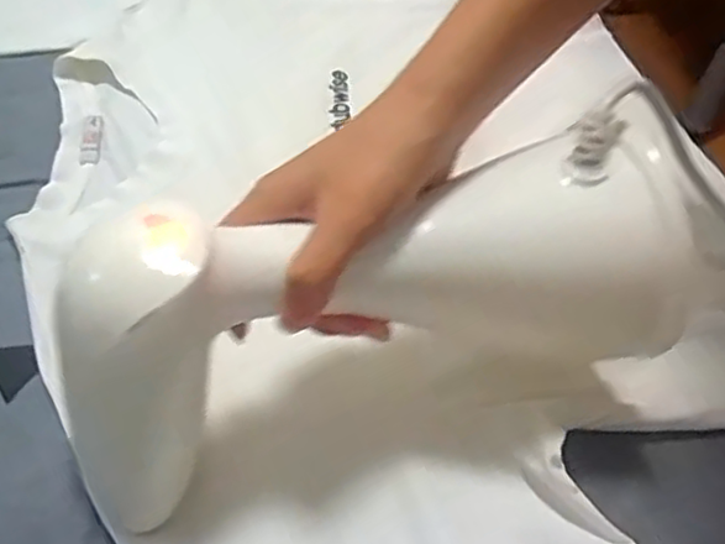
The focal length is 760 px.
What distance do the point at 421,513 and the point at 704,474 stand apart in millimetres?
145

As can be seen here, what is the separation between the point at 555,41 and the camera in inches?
13.65

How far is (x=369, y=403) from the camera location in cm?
39.9

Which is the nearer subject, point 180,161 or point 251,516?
point 251,516

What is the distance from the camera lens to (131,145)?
0.529 m

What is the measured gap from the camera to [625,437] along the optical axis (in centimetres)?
40.2

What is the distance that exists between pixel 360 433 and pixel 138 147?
27.2 cm

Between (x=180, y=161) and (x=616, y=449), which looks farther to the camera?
(x=180, y=161)

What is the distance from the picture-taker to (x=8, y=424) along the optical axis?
1.248ft

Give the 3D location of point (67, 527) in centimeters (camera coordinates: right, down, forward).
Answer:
(-13.8, 11.9, 34.4)

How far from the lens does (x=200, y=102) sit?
1.921 ft

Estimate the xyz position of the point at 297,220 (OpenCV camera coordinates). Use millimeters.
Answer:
(-28, -22, 321)

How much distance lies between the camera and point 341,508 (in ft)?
1.178

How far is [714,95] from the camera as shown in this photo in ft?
4.718

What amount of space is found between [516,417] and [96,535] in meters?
0.209

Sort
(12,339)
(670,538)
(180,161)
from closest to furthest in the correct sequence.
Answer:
(670,538) < (12,339) < (180,161)

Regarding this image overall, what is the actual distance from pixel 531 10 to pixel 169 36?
40.0 cm

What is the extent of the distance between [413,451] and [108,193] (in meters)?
0.265

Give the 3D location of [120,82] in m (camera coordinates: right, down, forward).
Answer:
(-0.189, -0.148, 0.583)

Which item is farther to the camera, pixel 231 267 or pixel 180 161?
pixel 180 161

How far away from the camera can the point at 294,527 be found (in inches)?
13.88

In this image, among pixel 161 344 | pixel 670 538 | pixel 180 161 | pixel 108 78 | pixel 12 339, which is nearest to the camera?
pixel 161 344

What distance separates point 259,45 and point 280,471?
0.394 m
